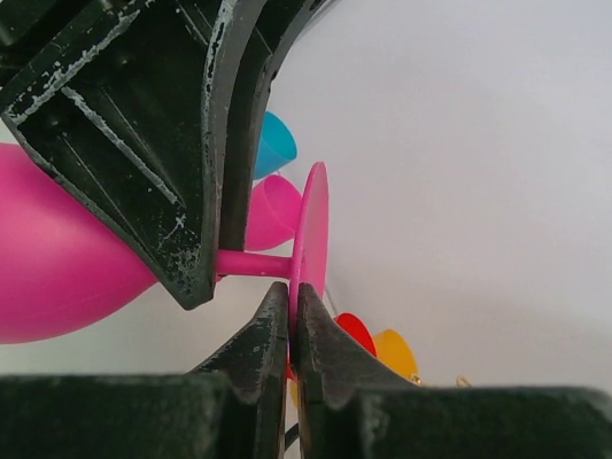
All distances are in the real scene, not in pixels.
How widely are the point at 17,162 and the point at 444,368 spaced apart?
73.0 cm

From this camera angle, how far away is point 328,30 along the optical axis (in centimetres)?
90.3

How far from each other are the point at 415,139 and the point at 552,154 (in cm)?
22.0

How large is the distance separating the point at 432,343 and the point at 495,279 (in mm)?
153

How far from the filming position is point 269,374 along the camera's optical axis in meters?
0.076

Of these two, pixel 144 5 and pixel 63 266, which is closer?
pixel 144 5

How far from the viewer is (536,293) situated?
2.203ft

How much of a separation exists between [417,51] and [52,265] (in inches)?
30.68

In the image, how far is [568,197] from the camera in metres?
0.653

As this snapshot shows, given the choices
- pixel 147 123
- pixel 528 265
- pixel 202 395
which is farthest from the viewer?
pixel 528 265

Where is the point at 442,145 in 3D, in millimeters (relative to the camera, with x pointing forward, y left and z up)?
(764, -231, 142)

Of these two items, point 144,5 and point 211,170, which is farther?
point 211,170

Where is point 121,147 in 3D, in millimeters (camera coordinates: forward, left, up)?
(135, 56, 25)

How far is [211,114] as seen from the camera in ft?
0.418

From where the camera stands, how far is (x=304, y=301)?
0.121 metres

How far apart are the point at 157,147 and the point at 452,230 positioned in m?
0.675

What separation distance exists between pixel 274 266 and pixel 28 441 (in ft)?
0.414

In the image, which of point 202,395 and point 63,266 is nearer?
point 202,395

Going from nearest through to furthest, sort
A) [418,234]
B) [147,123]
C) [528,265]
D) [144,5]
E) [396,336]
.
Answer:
[144,5] < [147,123] < [396,336] < [528,265] < [418,234]

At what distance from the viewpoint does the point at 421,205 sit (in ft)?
2.563

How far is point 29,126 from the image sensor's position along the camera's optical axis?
0.423 ft

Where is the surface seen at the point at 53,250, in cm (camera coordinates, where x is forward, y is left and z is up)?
(14.2, 8.2, -0.7)

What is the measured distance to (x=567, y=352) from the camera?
64.6cm
